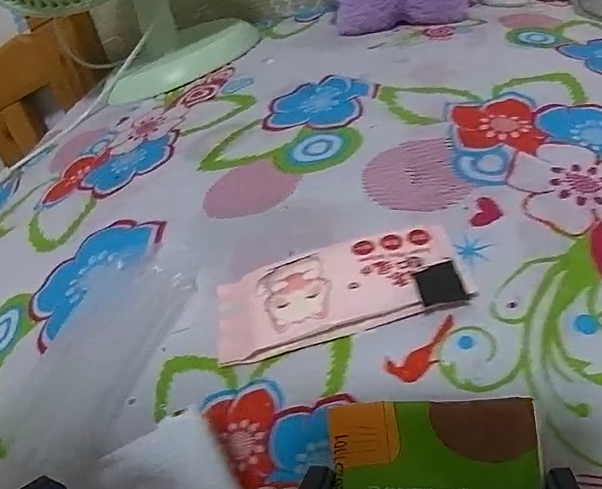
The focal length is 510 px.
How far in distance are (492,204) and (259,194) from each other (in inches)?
4.50

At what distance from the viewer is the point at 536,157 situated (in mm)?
229

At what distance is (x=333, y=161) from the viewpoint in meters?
0.266

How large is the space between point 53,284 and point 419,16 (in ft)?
1.176

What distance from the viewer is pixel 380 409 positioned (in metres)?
0.117

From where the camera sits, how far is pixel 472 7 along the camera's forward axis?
1.518ft

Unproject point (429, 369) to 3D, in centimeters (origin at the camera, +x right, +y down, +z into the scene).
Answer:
(4.0, 3.9, 15.4)

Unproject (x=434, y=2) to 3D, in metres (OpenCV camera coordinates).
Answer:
(0.102, -0.220, 0.409)

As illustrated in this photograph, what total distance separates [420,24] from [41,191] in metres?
0.347

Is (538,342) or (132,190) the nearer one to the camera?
(538,342)

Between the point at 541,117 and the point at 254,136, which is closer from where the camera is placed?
the point at 541,117

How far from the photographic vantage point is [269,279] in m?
0.195

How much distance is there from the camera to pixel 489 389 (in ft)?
0.464

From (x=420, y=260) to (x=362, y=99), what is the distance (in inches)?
6.59

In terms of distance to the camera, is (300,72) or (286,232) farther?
(300,72)

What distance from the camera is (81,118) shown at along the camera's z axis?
475 millimetres

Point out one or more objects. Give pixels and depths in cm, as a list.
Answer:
- pink wipes pack (344, 290): 17.8 cm

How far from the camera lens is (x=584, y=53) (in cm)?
32.5
